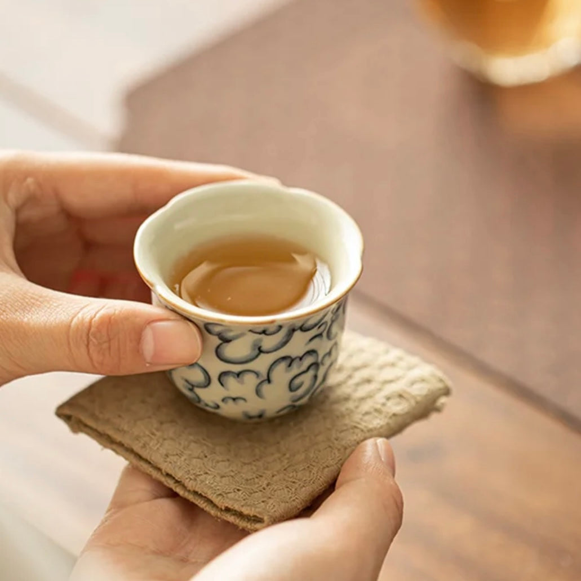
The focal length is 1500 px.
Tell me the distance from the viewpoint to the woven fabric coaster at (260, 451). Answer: That's 17.3 in.
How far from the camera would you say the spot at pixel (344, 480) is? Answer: It's about 16.8 in away.
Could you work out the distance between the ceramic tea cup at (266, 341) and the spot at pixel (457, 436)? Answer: Roughly 4.4 in.
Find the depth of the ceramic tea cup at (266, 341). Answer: It's 16.1 in away.
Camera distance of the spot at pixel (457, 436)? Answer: Its depth is about 19.5 in.
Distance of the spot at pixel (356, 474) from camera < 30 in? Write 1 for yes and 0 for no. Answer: 1
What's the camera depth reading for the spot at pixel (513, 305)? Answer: Close to 21.3 in.
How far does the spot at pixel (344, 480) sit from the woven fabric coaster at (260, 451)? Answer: It comes to 1.1 in.
